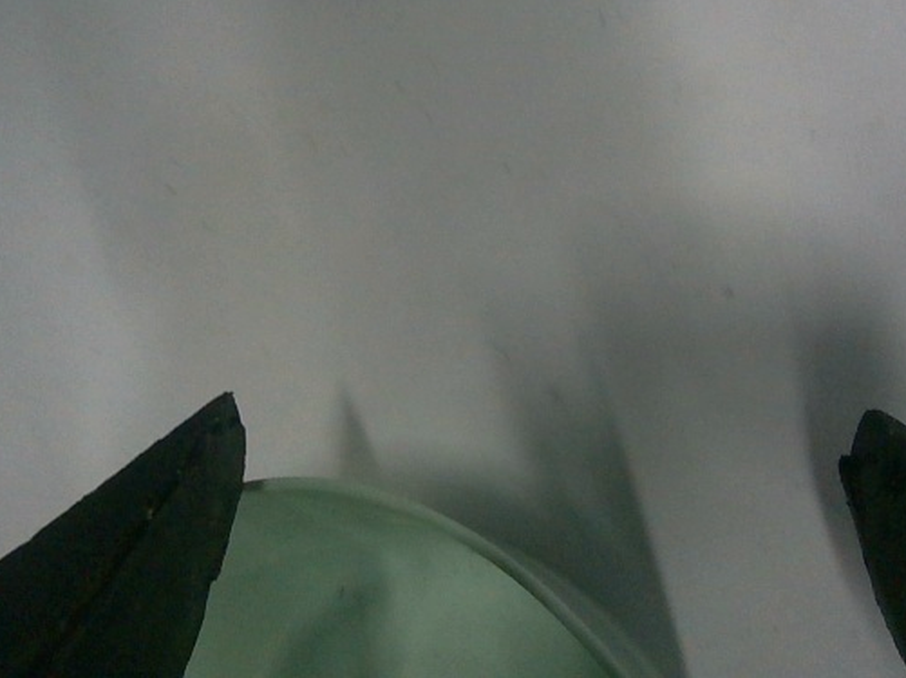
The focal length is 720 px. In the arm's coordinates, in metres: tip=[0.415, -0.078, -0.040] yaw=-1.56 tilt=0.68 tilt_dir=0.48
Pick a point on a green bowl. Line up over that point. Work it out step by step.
Green bowl: pixel (378, 590)
Going straight down, the gripper lands at: (588, 400)
Offset right in the image ≈ -0.041 m
Offset up in the image ≈ -0.039 m
Image right, in the arm's axes = (cos(yaw), sin(yaw)) = (cos(-1.56), sin(-1.56)) = (0.011, -1.000)
Image up, in the arm's axes = (-sin(yaw), cos(yaw)) = (1.000, 0.011)
Move = offset right * image right + offset up * image up = -0.041 * (0.011, -1.000) + (-0.039) * (1.000, 0.011) = (-0.039, 0.041) m
Target = tip + move = (0.415, -0.078) + (-0.039, 0.041) = (0.376, -0.037) m
Distance to move = sqrt((-0.039)^2 + 0.041^2) = 0.057 m
Lined up before moving (within 0.02 m)? 0.057 >= 0.02, so no
